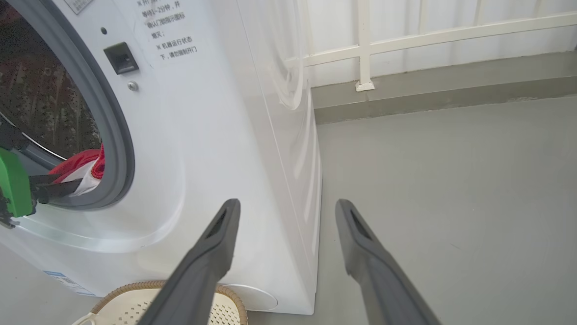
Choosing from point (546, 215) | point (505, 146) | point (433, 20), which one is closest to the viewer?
point (546, 215)

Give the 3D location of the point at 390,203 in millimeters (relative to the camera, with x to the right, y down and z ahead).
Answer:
(276, 110, 653)

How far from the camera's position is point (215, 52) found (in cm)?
17.5

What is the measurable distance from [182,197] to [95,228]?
22.9 centimetres

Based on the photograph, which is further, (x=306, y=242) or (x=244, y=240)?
(x=306, y=242)

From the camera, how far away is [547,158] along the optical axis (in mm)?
668

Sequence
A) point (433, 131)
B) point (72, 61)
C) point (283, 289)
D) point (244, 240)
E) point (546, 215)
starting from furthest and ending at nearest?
point (433, 131) → point (546, 215) → point (283, 289) → point (244, 240) → point (72, 61)

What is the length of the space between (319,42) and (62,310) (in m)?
1.338

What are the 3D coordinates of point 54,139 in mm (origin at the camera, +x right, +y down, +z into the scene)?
(-533, -54, 517)

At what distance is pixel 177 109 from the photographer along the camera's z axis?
205 mm

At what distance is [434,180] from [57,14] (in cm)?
80.0

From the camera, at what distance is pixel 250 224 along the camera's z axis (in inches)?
11.06

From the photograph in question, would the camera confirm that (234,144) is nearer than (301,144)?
Yes

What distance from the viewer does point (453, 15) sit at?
40.88 inches

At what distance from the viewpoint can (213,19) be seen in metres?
0.165

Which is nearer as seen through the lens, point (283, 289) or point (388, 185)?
point (283, 289)

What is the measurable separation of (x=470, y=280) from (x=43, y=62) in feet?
3.406

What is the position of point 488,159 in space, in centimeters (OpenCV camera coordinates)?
(58.9, -0.9, 71.4)

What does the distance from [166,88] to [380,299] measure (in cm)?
20.5

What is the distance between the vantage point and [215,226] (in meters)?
0.089

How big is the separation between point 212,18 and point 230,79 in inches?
1.55

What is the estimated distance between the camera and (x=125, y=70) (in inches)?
8.15

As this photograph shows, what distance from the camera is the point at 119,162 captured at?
0.899 ft
